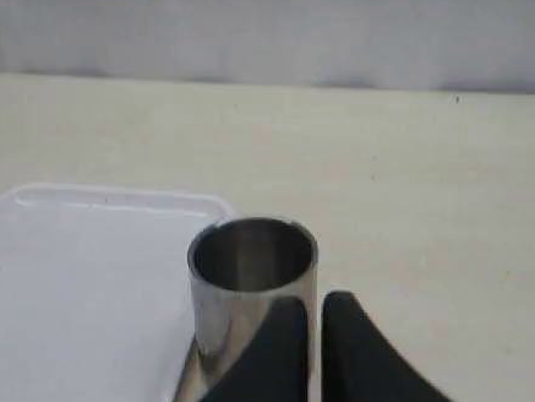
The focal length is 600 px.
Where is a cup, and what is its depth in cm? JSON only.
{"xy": [246, 261], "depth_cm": 37.2}
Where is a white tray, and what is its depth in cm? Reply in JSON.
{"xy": [48, 325], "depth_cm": 38.2}
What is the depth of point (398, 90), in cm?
69.8
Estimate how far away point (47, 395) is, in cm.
33.8
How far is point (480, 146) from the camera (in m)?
0.588
